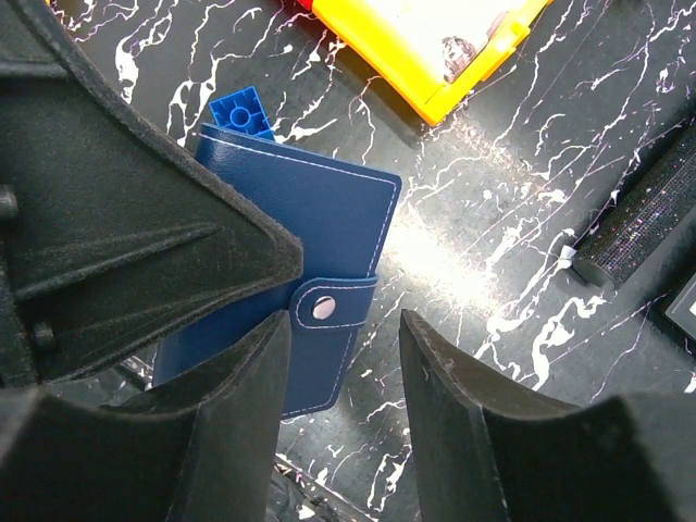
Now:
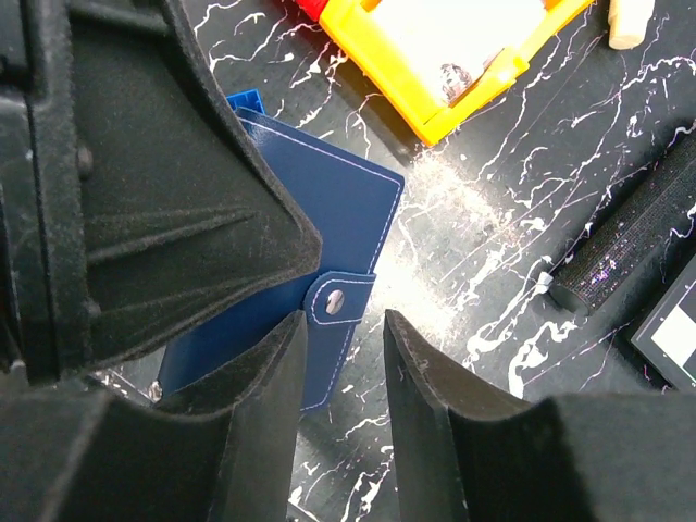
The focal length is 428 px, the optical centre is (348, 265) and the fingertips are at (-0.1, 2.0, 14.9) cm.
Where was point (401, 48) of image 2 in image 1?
[400, 27]
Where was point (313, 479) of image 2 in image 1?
[338, 460]
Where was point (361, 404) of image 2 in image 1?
[381, 387]
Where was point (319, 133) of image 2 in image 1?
[321, 123]
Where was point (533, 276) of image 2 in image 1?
[554, 251]
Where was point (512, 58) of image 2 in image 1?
[511, 24]
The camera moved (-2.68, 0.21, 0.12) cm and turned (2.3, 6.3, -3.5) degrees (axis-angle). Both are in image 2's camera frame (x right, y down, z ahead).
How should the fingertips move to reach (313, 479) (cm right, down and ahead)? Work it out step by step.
Same point in image 1: (338, 460)
Lens distortion: small
With the camera's turn undone = (338, 460) rotated by (-2.3, -6.3, 3.5) degrees = (277, 481)
Parallax in x = 277 - 313 = -36 px
Pixels from centre = 277 - 348 = -71 px
Depth = (focal length * move right - pixels from centre * move ahead) / parallax = (428 * (-2.68) - (-71) * 0.12) / (-36) = (-1147.04 - (-8.52)) / (-36) = -1138.52 / (-36) = 31.6 cm
Right of the camera = (x - centre x) * depth / focal length = (313 - 348) * 31.6 / 428 = -2.6 cm
Down from the camera = (y - centre y) * depth / focal length = (479 - 265) * 31.6 / 428 = 15.8 cm
From the fingertips = (right, down, depth) - fingertips = (-2.6, 15.8, 31.6) - (-0.1, 2.0, 14.9) = (-2.5, 13.8, 16.7) cm
If I closed now, would that point be between the fingertips? no
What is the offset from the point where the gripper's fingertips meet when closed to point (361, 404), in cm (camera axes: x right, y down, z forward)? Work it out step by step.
Same point in image 1: (381, 387)
Lens distortion: small
With the camera's turn undone = (381, 387) rotated by (-2.3, -6.3, 3.5) degrees = (326, 406)
Parallax in x = 326 - 361 = -35 px
Pixels from centre = 326 - 348 = -22 px
Depth = (focal length * move right - pixels from centre * move ahead) / parallax = (428 * (-2.68) - (-22) * 0.12) / (-35) = (-1147.04 - (-2.64)) / (-35) = -1144.4 / (-35) = 32.7 cm
Right of the camera = (x - centre x) * depth / focal length = (361 - 348) * 32.7 / 428 = 1.0 cm
Down from the camera = (y - centre y) * depth / focal length = (404 - 265) * 32.7 / 428 = 10.6 cm
From the fingertips = (right, down, depth) - fingertips = (1.0, 10.6, 32.7) - (-0.1, 2.0, 14.9) = (1.1, 8.6, 17.8) cm
If I closed now, would that point be between the fingertips? no
